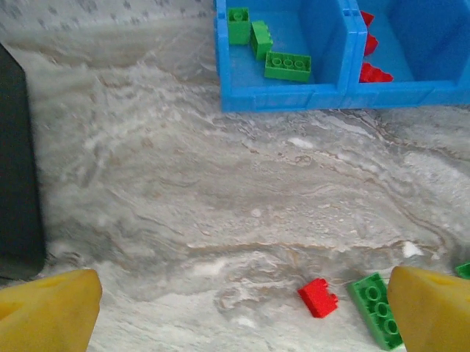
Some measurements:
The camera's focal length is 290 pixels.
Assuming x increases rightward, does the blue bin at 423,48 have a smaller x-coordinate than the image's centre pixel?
no
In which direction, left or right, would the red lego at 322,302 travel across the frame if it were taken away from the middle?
right
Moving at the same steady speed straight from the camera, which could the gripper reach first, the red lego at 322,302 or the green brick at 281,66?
the red lego
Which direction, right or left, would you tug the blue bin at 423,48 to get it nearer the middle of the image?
left
